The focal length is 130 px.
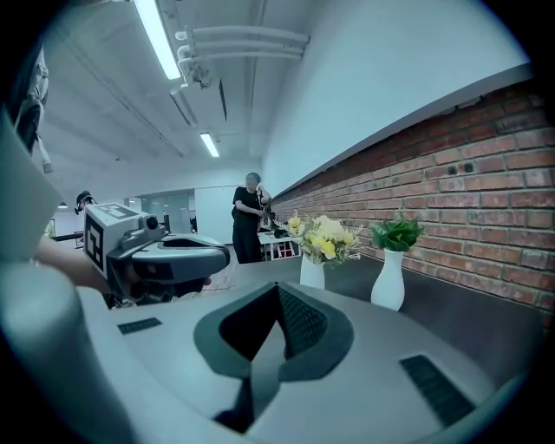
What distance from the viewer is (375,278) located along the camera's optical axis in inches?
19.40

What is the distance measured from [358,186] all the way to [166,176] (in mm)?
5562

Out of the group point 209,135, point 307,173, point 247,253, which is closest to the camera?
point 307,173

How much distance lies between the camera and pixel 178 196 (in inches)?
168.42

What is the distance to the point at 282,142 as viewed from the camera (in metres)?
1.931

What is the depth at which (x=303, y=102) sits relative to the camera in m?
1.093

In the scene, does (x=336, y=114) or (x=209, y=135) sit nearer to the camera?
(x=336, y=114)

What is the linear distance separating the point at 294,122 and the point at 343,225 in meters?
1.326

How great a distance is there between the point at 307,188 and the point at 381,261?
1.172 metres

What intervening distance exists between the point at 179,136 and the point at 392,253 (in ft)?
15.427

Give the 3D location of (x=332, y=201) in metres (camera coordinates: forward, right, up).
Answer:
(1.112, 0.484, 0.156)

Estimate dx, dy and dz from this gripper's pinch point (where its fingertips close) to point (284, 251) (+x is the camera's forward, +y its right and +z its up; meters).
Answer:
(1.558, 0.080, -0.375)

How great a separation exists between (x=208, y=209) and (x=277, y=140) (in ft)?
10.543

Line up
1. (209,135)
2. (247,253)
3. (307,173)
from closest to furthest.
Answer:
(307,173), (247,253), (209,135)

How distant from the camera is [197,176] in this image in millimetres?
3971

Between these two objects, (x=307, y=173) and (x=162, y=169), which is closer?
(x=307, y=173)

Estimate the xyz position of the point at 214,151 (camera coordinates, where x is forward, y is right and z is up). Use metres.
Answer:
(3.160, -1.754, 1.867)

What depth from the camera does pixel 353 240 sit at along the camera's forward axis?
304 millimetres

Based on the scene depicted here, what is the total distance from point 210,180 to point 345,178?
4.350 metres

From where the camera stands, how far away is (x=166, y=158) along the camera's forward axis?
3.683 metres

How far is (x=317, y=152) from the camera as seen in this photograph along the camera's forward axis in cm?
100.9

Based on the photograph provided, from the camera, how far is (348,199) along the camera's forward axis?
91.7 centimetres

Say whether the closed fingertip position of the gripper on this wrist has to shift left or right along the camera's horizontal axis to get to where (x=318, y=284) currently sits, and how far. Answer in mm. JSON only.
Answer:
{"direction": "right", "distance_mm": 122}

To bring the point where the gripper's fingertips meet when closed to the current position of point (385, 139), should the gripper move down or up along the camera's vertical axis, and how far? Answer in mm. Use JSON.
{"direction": "up", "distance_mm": 491}

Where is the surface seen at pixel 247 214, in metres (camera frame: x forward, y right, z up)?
(1.764, -0.422, 0.061)

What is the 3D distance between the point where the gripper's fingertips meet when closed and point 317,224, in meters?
0.270
